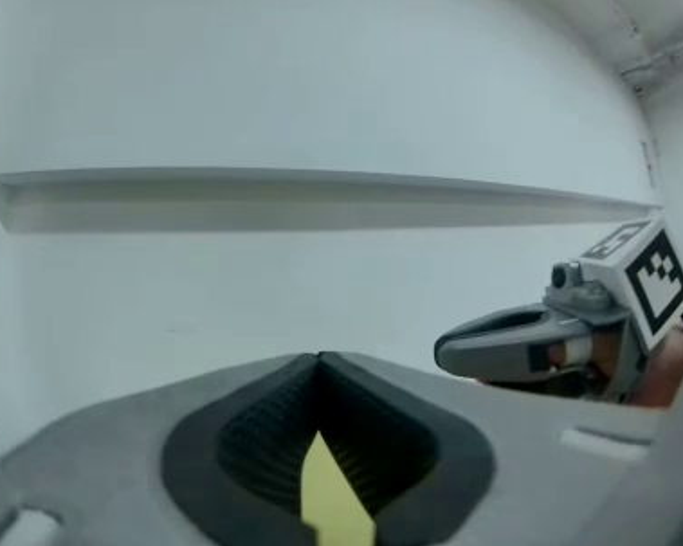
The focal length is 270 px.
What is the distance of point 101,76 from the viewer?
1.471ft

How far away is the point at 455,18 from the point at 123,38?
4.383 ft

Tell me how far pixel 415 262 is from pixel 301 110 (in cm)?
64.6

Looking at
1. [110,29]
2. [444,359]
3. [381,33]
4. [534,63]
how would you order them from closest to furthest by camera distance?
[444,359] < [110,29] < [381,33] < [534,63]

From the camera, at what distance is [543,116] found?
1.082 meters

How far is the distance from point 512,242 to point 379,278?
2.418ft

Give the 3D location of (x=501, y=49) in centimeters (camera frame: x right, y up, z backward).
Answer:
(84.0, 106.9, -98.4)

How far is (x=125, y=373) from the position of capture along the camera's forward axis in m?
0.673

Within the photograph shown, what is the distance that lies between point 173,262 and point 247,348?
338 millimetres

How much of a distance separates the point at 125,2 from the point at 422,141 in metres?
1.080

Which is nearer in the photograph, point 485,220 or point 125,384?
point 125,384

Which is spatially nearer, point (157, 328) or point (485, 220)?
point (157, 328)

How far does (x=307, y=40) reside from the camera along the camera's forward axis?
64.8 cm

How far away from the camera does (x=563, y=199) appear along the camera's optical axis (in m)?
1.367

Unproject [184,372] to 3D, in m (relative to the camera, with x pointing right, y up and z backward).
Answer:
(-0.457, -0.311, -0.735)

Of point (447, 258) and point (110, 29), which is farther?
point (447, 258)

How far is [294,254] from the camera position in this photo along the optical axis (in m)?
0.833

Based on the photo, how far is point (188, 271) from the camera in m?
0.725

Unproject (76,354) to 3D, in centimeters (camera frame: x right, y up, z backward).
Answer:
(-78.5, -28.5, -61.5)

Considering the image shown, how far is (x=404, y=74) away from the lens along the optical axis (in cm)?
77.4

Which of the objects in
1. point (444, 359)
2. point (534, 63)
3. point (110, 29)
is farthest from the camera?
point (534, 63)

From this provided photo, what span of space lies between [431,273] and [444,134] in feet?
1.654

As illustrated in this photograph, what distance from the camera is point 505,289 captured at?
3.854ft
